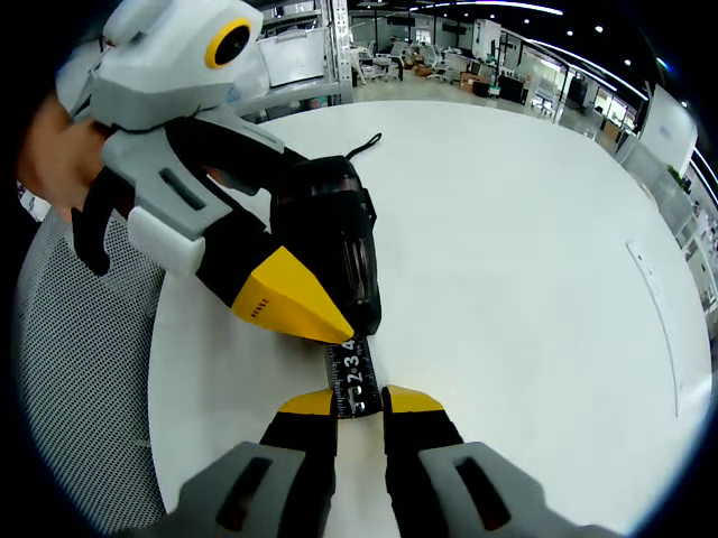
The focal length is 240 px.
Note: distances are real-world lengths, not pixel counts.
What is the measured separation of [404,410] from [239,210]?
100 millimetres

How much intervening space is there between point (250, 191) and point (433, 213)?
15.0 cm

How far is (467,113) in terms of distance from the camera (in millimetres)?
359

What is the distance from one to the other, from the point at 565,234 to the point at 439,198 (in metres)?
0.15

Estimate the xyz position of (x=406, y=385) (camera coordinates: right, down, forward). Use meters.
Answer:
(0.025, 0.063, 0.126)

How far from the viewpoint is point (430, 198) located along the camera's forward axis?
8.20 inches

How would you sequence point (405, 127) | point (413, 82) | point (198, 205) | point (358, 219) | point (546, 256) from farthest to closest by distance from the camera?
1. point (413, 82)
2. point (405, 127)
3. point (546, 256)
4. point (358, 219)
5. point (198, 205)

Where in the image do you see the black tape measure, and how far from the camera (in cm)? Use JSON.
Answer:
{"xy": [342, 240], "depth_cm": 9.3}

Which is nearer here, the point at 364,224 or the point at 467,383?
the point at 364,224

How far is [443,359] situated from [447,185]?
0.566ft

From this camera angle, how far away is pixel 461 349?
13.5 centimetres

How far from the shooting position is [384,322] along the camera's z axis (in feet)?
0.48

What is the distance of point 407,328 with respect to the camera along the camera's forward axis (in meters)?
0.14

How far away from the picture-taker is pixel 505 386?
0.389 feet

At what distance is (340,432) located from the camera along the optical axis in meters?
0.11

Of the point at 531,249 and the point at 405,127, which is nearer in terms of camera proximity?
the point at 531,249

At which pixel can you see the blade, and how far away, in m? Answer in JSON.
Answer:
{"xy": [353, 380], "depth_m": 0.114}

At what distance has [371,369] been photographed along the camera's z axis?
0.12m

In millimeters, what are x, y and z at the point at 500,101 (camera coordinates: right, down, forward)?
(2455, -3142, 2818)
